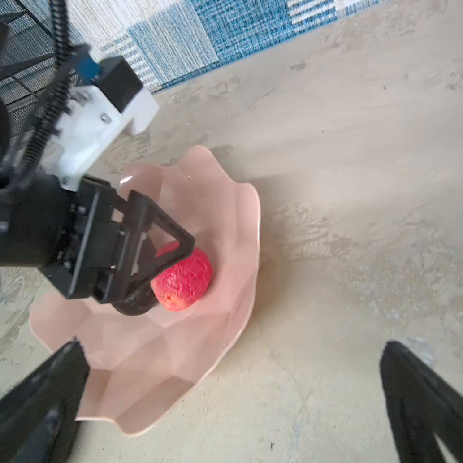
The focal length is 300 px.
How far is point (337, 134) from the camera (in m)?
0.343
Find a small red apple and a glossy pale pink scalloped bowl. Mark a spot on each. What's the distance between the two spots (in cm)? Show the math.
Small red apple: at (179, 284), depth ≈ 26.3 cm
Glossy pale pink scalloped bowl: at (153, 353), depth ≈ 28.2 cm
Difference in the image plane ≈ 7.2 cm
Depth difference = 28.2 - 26.3 = 1.9 cm
Straight-line distance = √(difference in the image plane² + depth difference²) = √(7.2² + 1.9²) = 7.4 cm
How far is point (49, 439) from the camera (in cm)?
8.0
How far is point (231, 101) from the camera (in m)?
0.461
